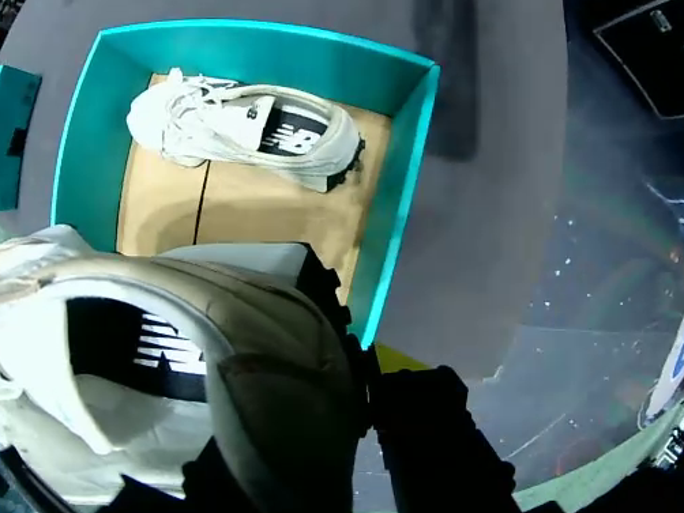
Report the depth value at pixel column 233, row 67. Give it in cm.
25.9
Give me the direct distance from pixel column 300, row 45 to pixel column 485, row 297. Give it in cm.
39.4
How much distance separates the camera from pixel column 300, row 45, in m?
0.198
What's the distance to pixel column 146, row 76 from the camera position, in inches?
11.0
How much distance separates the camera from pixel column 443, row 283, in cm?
37.6
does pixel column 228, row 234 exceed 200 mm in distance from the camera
Yes.
